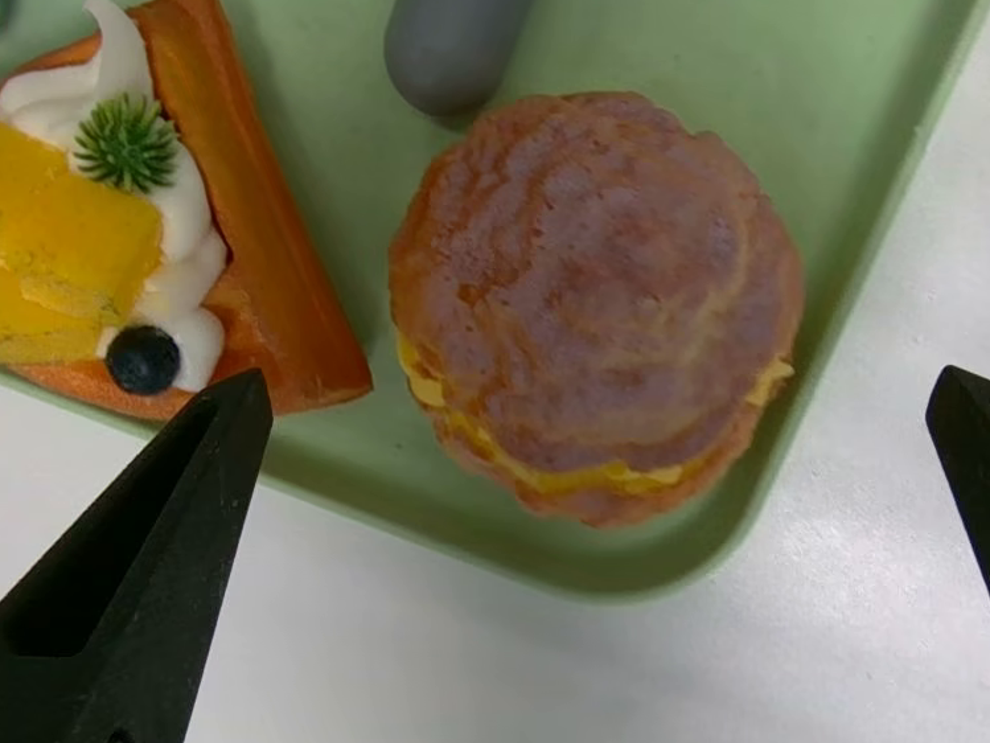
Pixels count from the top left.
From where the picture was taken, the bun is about 13cm away.
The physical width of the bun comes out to 7cm.
